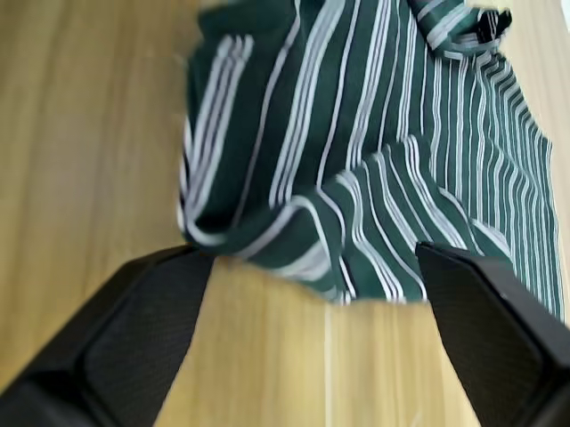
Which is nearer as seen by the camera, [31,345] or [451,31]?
[31,345]

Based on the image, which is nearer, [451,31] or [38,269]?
[38,269]

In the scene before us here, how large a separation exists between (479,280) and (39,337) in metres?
0.131

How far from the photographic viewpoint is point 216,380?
11.2 cm

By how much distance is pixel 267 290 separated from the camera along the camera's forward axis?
0.130 meters

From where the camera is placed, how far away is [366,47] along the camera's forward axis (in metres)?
0.164

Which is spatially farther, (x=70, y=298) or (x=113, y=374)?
(x=70, y=298)

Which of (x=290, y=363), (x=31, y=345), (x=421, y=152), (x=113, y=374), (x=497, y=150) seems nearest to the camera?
(x=113, y=374)

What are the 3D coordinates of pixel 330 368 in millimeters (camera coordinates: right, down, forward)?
(22, 75, 145)

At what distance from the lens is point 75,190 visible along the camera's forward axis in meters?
0.096

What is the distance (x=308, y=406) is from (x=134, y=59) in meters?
0.175

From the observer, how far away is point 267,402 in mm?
122

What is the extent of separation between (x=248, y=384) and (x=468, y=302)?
0.312 feet

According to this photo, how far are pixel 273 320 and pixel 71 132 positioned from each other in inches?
4.37

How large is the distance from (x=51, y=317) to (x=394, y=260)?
161mm

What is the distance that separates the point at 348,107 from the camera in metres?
0.150

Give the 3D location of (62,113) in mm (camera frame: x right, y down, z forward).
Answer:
(-81, -41, 96)

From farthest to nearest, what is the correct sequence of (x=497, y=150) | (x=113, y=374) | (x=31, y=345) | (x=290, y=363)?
1. (x=497, y=150)
2. (x=290, y=363)
3. (x=31, y=345)
4. (x=113, y=374)

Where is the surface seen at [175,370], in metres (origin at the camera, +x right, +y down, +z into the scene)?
(-0.032, 0.039, 0.075)

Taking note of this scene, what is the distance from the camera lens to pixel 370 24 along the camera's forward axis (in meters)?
0.169

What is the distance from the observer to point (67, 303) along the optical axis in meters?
0.091

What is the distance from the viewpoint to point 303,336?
5.41 inches

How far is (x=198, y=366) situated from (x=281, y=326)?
0.041 metres
